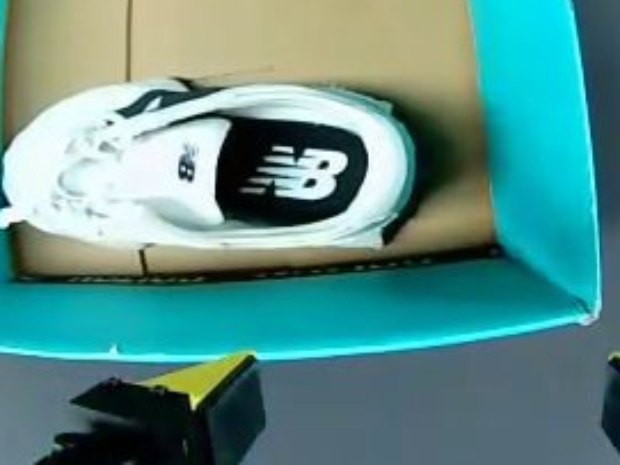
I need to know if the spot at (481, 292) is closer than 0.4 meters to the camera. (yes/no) Yes.
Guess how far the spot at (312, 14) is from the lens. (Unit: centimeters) Around 30.7 centimeters.
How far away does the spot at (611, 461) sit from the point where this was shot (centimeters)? Around 31.7 centimeters.
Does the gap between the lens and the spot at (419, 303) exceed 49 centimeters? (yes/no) No.
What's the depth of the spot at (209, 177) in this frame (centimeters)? Around 23.2 centimeters.
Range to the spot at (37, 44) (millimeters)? Around 339 millimeters.
